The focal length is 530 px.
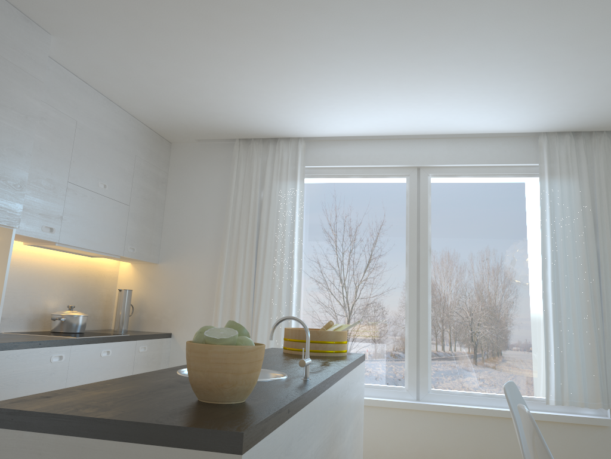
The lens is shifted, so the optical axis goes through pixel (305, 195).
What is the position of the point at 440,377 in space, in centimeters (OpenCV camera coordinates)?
(107, 144, 421)

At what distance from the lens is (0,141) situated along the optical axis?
2.75 m

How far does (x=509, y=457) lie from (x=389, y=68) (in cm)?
296

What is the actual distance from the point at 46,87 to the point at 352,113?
215 centimetres

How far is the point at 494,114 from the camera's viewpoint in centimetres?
397

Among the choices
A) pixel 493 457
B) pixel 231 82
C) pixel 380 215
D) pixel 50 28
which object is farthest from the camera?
pixel 380 215

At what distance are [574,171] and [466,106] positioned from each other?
113 cm

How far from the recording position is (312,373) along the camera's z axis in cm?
205

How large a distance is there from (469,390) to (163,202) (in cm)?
309

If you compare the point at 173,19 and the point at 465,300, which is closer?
the point at 173,19

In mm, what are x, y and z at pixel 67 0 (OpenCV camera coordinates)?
(-1243, -1016, 2754)

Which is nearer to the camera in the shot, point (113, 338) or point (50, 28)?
point (50, 28)

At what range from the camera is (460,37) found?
115 inches

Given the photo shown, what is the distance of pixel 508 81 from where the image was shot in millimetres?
3421

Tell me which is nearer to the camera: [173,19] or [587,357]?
[173,19]

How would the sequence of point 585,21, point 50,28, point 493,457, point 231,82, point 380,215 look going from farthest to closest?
1. point 380,215
2. point 493,457
3. point 231,82
4. point 50,28
5. point 585,21

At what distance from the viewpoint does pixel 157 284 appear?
4780 mm

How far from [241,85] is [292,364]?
6.71 ft

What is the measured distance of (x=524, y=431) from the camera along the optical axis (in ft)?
6.07

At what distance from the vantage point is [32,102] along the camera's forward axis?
9.74 feet

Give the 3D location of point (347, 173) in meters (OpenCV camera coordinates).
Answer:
(0.38, -0.20, 4.71)

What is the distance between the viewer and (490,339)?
4.20 metres

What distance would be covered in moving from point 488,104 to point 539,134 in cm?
85
